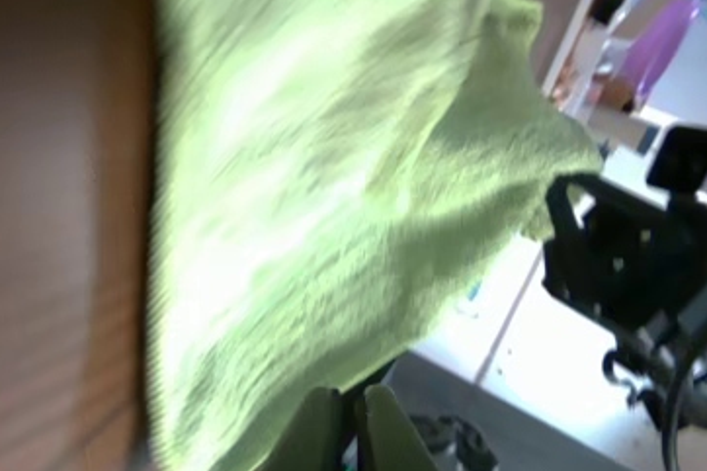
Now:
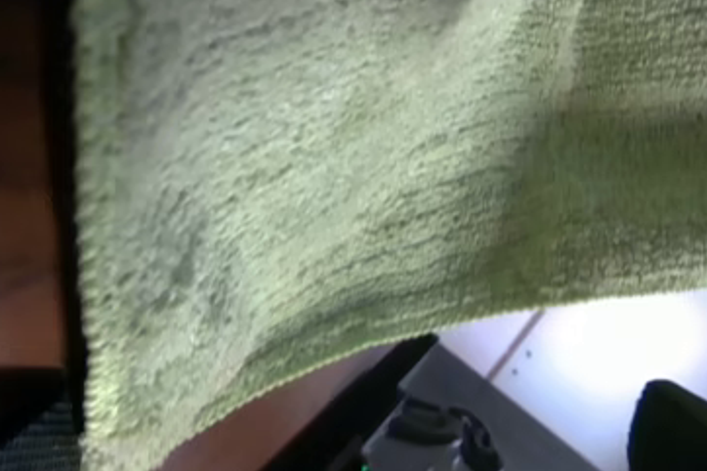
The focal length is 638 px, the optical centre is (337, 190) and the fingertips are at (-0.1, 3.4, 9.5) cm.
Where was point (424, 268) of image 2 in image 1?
[352, 337]
